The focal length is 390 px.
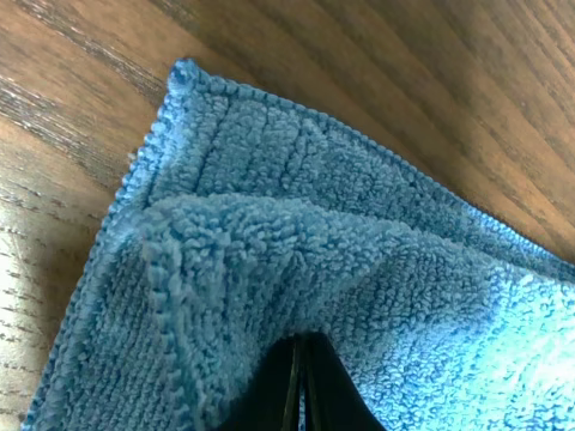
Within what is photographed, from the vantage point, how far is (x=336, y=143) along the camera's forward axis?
9.0cm

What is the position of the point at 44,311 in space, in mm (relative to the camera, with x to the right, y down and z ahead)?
(-47, 19, 77)

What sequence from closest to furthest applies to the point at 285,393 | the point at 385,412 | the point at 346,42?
the point at 285,393, the point at 346,42, the point at 385,412

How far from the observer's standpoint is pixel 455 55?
10.1 cm

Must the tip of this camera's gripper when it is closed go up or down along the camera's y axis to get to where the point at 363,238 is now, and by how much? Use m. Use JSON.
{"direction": "up", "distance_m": 0.028}

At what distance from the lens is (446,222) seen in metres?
0.11

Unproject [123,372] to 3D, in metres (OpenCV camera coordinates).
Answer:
(-0.032, 0.031, 0.077)

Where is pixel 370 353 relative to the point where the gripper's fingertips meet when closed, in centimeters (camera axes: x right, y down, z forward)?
(2.0, 0.3, 0.8)

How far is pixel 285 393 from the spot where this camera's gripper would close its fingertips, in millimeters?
31

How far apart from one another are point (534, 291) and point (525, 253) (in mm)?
13

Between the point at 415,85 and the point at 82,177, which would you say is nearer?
the point at 82,177

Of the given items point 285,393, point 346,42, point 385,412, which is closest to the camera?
point 285,393

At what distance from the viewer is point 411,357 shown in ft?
0.36

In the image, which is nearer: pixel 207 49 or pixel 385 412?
pixel 207 49

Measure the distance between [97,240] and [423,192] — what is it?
79 mm

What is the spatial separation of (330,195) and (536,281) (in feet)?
0.24

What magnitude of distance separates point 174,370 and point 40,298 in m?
0.03

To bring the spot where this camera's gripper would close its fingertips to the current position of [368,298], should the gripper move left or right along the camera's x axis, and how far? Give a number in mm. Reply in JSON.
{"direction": "right", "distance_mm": 18}

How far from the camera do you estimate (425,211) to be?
10.4 centimetres

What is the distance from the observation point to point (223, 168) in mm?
82

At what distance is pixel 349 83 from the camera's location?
9.1 cm

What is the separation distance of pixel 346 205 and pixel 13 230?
0.07 metres

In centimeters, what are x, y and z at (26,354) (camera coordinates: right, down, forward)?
(-5.1, 2.8, 7.7)

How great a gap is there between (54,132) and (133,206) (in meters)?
0.02

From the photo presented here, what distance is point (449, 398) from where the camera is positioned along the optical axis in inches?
4.67

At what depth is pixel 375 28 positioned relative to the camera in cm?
9.1

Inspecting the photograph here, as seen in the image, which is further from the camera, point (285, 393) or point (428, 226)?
point (428, 226)
